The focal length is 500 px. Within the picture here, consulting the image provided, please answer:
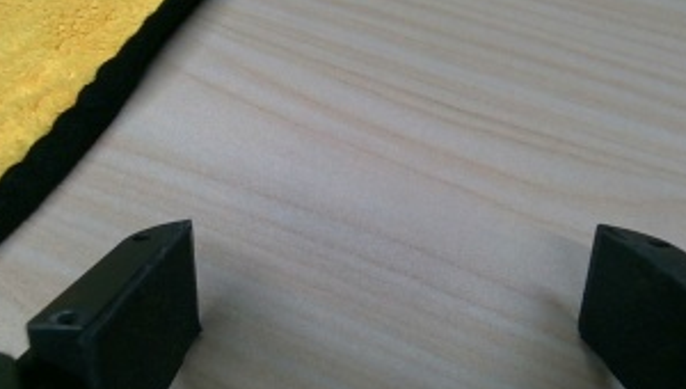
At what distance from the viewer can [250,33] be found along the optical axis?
0.484 ft

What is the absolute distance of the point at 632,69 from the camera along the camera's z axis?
14.0 centimetres

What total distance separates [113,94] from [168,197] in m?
0.038

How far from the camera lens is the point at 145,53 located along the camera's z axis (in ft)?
0.470

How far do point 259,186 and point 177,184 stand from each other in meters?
0.020

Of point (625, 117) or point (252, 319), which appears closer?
point (252, 319)

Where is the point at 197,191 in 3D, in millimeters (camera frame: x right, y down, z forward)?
(-35, -1, 120)

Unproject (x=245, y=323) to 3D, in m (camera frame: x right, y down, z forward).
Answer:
(-0.020, 0.027, 0.103)

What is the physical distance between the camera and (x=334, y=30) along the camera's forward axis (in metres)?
0.148

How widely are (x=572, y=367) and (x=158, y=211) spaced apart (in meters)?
0.096

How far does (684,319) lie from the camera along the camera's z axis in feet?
0.217

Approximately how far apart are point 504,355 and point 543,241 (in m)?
0.029

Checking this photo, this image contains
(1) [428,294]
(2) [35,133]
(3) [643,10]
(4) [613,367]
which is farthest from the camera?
(3) [643,10]

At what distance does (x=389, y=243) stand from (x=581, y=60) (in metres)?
0.081

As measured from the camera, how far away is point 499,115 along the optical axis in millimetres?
131

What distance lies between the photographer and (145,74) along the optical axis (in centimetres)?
14.0

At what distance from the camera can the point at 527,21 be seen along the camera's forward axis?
0.493 feet

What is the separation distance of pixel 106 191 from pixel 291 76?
0.186 ft

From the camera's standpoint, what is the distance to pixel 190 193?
0.119 m

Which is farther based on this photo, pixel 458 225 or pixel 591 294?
pixel 458 225

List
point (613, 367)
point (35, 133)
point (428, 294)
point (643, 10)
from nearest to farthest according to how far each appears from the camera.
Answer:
1. point (613, 367)
2. point (428, 294)
3. point (35, 133)
4. point (643, 10)

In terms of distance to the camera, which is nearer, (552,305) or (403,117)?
(552,305)

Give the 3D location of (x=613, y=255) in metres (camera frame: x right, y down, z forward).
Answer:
(0.044, 0.010, 0.080)
